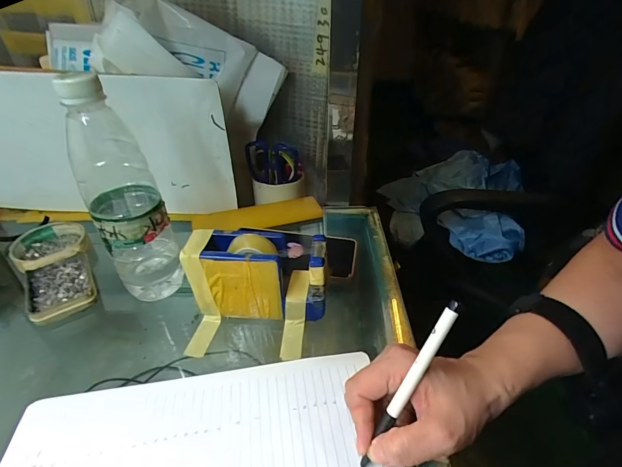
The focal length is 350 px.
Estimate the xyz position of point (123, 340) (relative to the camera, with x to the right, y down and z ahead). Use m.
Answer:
(-0.295, 0.168, 0.545)

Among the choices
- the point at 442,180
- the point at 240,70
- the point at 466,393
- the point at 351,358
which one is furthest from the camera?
the point at 442,180

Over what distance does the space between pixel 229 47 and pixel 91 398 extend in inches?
16.76

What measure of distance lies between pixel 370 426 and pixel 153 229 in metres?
0.26

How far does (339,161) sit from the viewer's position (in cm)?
69.9

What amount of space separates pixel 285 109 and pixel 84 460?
0.47 meters

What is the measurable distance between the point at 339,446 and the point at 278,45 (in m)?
0.49

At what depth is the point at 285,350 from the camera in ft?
1.08

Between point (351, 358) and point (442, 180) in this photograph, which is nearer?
point (351, 358)

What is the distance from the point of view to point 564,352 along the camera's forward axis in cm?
26.1

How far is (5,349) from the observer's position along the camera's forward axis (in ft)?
1.81

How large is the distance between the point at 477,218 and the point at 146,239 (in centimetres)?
84.9

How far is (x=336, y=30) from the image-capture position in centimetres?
43.5

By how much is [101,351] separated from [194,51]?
46.6 centimetres

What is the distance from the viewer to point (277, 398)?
0.29 meters

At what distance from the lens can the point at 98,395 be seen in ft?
0.96

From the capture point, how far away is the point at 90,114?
0.28 metres

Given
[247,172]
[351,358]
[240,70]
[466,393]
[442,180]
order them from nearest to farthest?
[466,393] < [351,358] < [240,70] < [247,172] < [442,180]

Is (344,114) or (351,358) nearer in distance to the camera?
(351,358)

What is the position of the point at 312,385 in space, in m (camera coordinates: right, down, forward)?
(0.001, 0.129, 0.294)

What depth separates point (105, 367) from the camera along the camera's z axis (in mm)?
527

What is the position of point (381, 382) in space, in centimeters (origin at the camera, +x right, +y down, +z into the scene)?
(4.9, 10.3, 24.1)

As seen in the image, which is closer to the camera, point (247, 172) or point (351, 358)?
point (351, 358)
